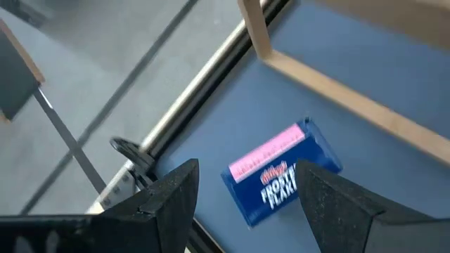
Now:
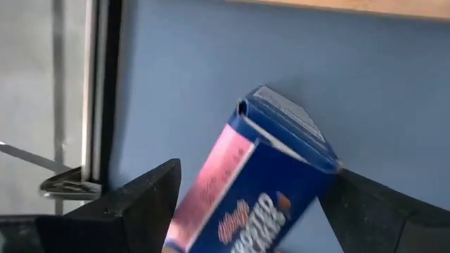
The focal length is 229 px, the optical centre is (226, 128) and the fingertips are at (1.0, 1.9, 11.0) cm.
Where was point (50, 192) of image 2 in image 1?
[118, 145]
